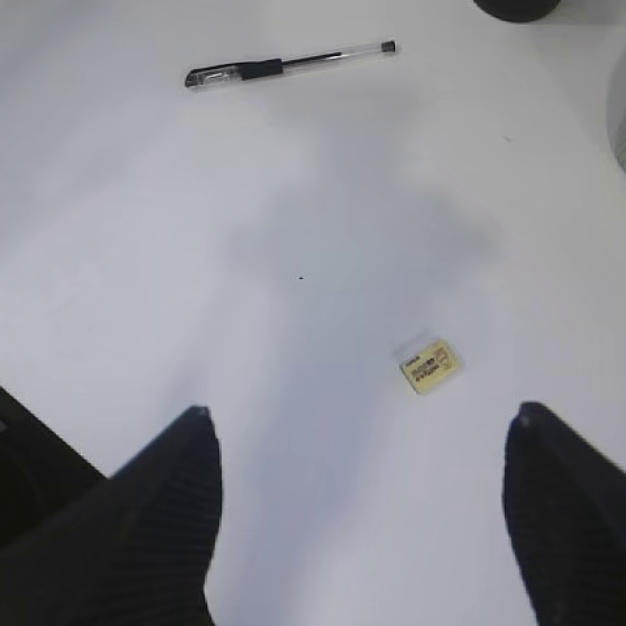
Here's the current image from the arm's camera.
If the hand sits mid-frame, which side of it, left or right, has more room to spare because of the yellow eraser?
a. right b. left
b. left
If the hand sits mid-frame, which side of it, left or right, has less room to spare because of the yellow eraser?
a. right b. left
a. right
